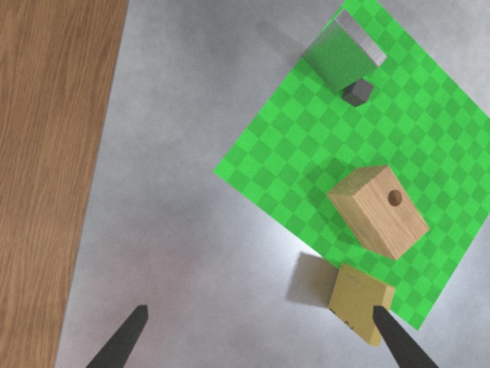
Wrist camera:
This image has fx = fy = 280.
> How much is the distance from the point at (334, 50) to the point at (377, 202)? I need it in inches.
5.7 inches.
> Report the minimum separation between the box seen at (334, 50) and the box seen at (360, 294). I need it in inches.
7.2 inches.
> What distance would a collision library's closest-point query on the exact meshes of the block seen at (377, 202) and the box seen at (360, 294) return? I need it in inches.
1.0 inches.
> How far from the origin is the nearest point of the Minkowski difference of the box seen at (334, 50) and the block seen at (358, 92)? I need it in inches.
0.2 inches.
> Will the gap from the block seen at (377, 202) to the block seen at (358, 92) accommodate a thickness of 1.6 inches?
Yes.
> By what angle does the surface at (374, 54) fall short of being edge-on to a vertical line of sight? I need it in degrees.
90°.
